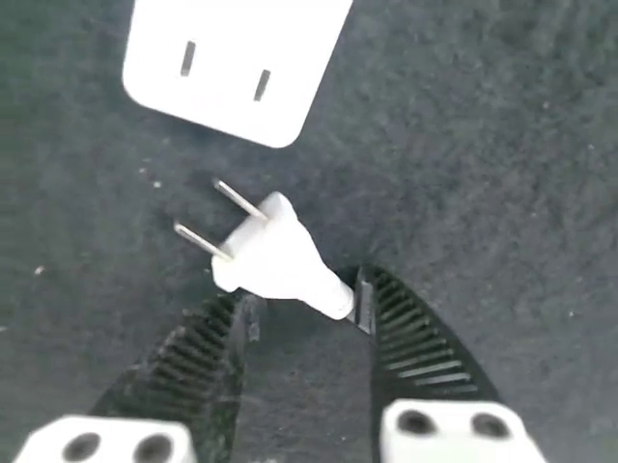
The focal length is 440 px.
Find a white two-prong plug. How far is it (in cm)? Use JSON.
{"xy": [276, 255], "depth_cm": 10.1}
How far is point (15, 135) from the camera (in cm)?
8.5
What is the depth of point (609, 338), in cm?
15.3
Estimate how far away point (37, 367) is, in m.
0.12
